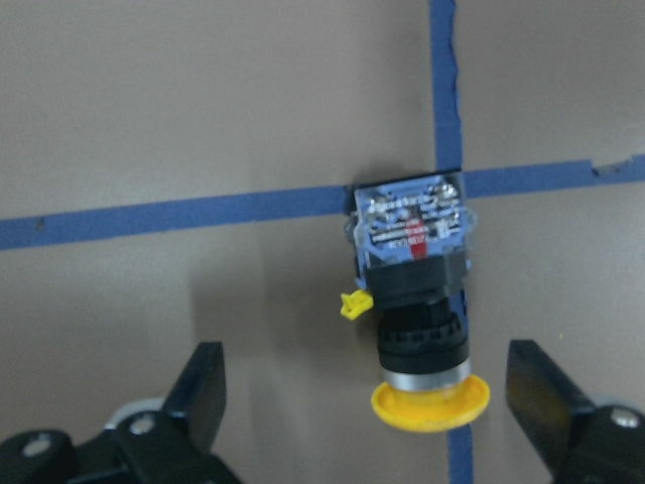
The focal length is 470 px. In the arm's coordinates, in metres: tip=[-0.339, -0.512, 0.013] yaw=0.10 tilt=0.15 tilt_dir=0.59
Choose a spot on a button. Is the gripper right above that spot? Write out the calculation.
Button: at (413, 292)
Going straight down, the gripper lands at: (357, 341)
Offset right in the image: about 0.013 m
Offset up in the image: about 0.025 m
Image right, in the arm's axes = (cos(yaw), sin(yaw)) = (cos(0.10), sin(0.10)) = (0.995, 0.100)
Image up, in the arm's axes = (-sin(yaw), cos(yaw)) = (-0.100, 0.995)
Move = offset right * image right + offset up * image up = 0.013 * (0.995, 0.100) + 0.025 * (-0.100, 0.995) = (0.010, 0.026) m
Goal = tip + move = (-0.339, -0.512) + (0.010, 0.026) = (-0.329, -0.486) m
Distance to move = sqrt(0.010^2 + 0.026^2) = 0.028 m
Lined up (within 0.02 m)? 0.028 >= 0.02, so no
